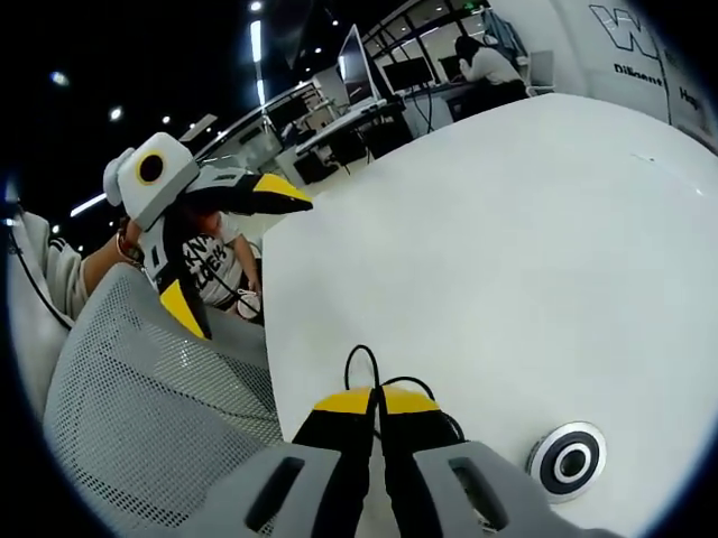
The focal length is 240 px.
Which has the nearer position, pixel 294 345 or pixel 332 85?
pixel 294 345

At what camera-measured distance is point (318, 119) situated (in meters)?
3.533

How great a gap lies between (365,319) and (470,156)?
1.009ft

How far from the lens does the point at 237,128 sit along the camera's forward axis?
147.81 inches

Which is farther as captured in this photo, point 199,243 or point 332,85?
point 332,85

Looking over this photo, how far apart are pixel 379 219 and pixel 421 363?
196 mm

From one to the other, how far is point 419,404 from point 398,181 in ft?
1.097

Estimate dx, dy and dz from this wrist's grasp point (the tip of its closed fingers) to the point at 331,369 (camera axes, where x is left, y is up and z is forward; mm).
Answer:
(32, -9, 43)

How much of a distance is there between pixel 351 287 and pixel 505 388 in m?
0.158

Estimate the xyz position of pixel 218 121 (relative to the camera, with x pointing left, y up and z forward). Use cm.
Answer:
(314.4, 322.8, 343.4)

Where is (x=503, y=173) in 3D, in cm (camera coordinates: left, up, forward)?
(-17.2, 13.2, 24.9)

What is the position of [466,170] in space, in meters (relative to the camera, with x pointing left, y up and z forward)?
(-0.136, 0.147, 0.290)

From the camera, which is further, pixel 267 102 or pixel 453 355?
pixel 267 102

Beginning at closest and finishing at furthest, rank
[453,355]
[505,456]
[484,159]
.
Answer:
[505,456] < [453,355] < [484,159]

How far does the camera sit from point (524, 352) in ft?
0.373

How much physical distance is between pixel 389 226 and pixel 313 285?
10.8cm

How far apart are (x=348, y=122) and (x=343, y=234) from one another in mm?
390

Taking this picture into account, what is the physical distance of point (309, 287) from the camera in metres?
0.256

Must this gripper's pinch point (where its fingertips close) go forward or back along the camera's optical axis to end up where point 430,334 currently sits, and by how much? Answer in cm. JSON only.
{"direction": "forward", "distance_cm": 2.8}

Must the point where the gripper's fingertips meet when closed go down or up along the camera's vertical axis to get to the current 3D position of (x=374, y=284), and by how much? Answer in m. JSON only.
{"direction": "up", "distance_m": 0.054}

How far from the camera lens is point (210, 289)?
792mm

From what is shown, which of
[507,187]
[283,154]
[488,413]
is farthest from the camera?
[283,154]

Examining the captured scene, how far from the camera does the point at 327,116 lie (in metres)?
3.547

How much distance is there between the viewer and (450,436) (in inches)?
2.36

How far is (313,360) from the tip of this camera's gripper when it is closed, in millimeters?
74

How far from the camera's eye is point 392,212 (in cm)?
29.0

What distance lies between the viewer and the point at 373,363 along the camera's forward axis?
15.4cm
